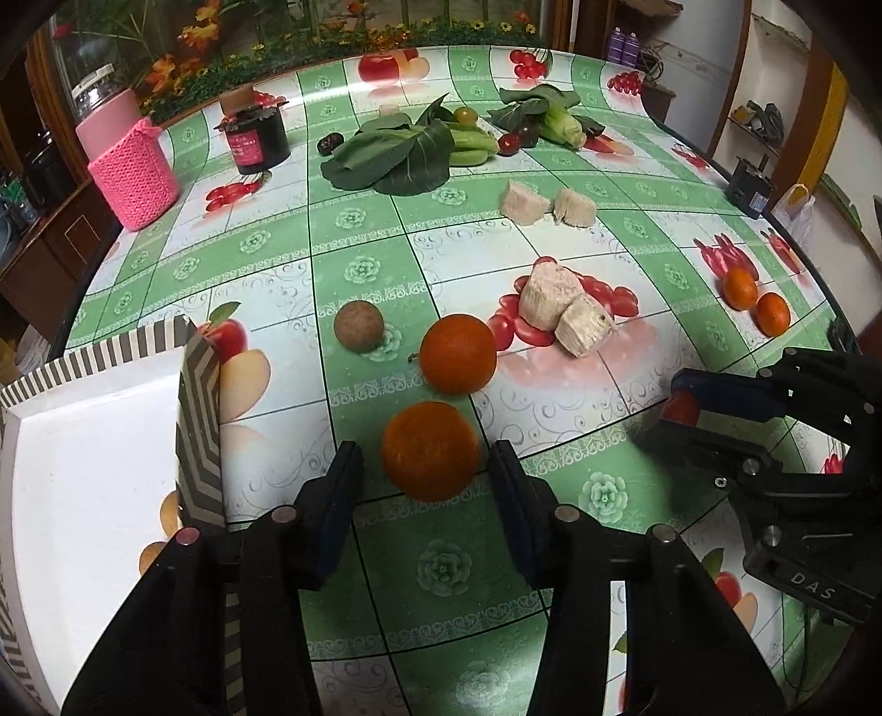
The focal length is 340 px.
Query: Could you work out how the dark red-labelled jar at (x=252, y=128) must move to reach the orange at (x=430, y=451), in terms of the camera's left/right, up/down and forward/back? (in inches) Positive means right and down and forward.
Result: (+6.1, +9.3, -4.8)
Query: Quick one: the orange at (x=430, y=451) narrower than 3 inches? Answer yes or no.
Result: Yes
